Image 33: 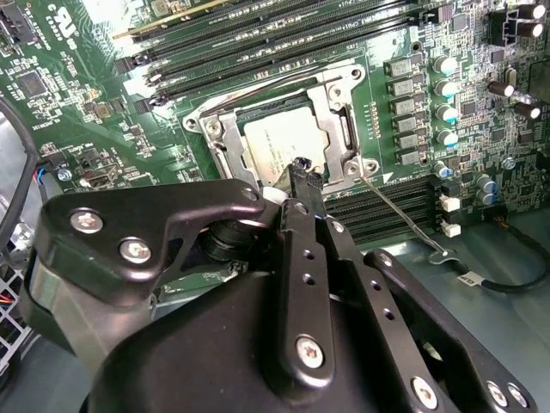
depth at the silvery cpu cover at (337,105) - 7.3 inches
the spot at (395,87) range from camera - 7.0 inches
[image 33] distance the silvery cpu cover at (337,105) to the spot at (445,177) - 3.3 inches
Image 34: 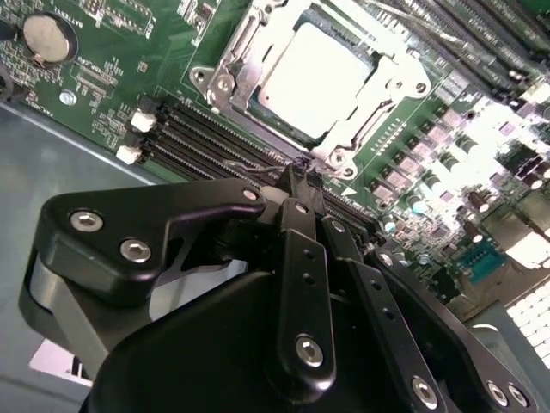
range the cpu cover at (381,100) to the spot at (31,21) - 6.5 inches
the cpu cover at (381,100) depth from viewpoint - 6.6 inches
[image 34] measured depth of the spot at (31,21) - 5.9 inches
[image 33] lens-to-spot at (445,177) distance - 8.3 inches
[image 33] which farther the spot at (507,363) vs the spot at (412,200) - the spot at (412,200)
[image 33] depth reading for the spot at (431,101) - 7.4 inches
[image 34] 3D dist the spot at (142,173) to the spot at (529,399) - 7.3 inches
